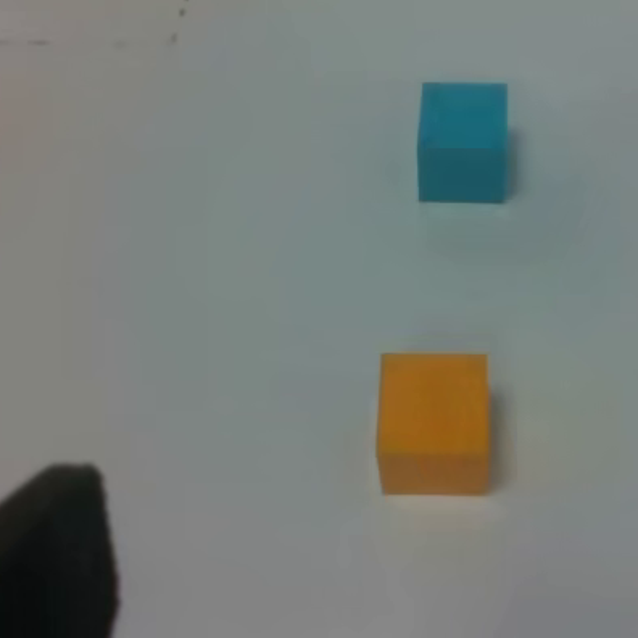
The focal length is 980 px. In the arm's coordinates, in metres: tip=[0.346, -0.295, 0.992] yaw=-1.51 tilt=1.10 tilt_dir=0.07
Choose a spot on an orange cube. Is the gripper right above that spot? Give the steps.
Orange cube: at (434, 421)
Spot straight below the gripper: below the image
Gap right in the image ≈ 0.008 m
Gap up in the image ≈ 0.110 m
Image right, in the arm's axes = (cos(yaw), sin(yaw)) = (cos(-1.51), sin(-1.51)) = (0.061, -0.998)
Image up, in the arm's axes = (-sin(yaw), cos(yaw)) = (0.998, 0.061)
Move = gap right · image right + gap up · image up = 0.008 · (0.061, -0.998) + 0.110 · (0.998, 0.061) = (0.110, -0.001) m
New position = tip + move = (0.346, -0.295) + (0.110, -0.001) = (0.456, -0.296) m
Length of the move = √(0.110² + (-0.001)²) = 0.110 m
Lined up (within 0.02 m)? 0.110 ≥ 0.02, so no
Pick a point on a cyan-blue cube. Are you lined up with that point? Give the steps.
Cyan-blue cube: at (463, 144)
Spot straight below the gripper: below the image
Gap right in the image ≈ 0.022 m
Gap up in the image ≈ 0.228 m
Image right, in the arm's axes = (cos(yaw), sin(yaw)) = (cos(-1.51), sin(-1.51)) = (0.061, -0.998)
Image up, in the arm's axes = (-sin(yaw), cos(yaw)) = (0.998, 0.061)
Move = gap right · image right + gap up · image up = 0.022 · (0.061, -0.998) + 0.228 · (0.998, 0.061) = (0.229, -0.008) m
New position = tip + move = (0.346, -0.295) + (0.229, -0.008) = (0.575, -0.303) m
Length of the move = √(0.229² + (-0.008)²) = 0.229 m
Lined up (within 0.02 m)? 0.229 ≥ 0.02, so no
